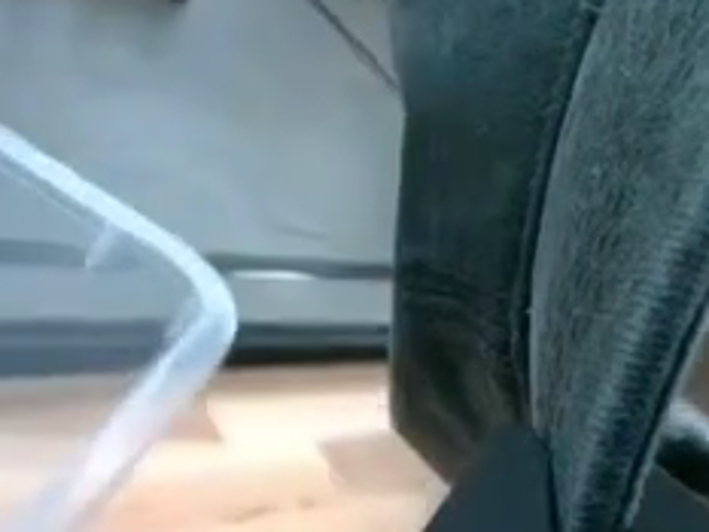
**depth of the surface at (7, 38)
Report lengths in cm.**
277.1 cm

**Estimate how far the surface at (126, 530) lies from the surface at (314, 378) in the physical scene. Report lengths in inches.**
7.1 in

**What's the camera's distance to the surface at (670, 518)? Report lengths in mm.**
79 mm

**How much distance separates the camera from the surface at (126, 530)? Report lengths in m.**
0.422 m

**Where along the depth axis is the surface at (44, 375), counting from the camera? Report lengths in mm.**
472 mm

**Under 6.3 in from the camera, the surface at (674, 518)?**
yes

